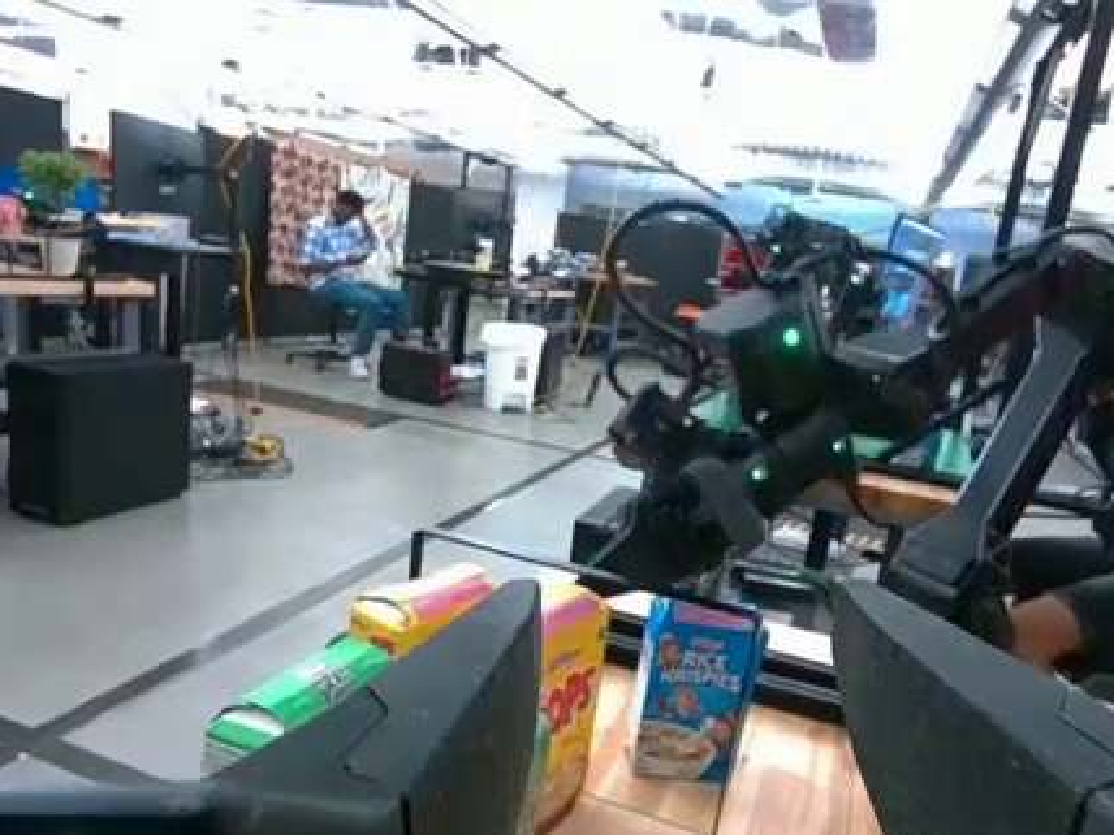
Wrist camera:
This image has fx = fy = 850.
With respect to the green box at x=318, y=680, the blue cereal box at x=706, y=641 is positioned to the right in the frame.
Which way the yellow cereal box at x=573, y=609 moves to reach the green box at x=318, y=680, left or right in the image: left.
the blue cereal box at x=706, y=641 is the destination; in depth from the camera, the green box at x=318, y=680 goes farther
